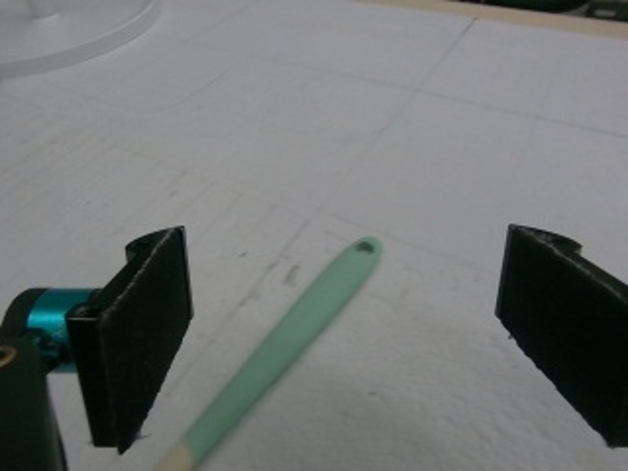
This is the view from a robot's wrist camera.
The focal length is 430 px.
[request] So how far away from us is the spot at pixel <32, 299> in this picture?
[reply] 75 millimetres
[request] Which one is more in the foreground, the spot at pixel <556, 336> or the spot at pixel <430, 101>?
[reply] the spot at pixel <556, 336>
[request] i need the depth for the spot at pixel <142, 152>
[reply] 244 millimetres
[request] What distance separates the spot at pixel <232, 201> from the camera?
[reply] 211 millimetres
